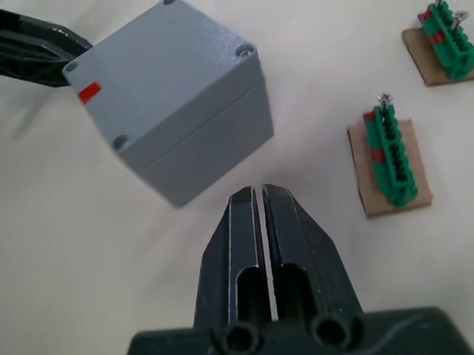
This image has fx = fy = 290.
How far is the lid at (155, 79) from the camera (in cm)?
12.1
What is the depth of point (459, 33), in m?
0.146
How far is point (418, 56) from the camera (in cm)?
16.1
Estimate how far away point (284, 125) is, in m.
0.163
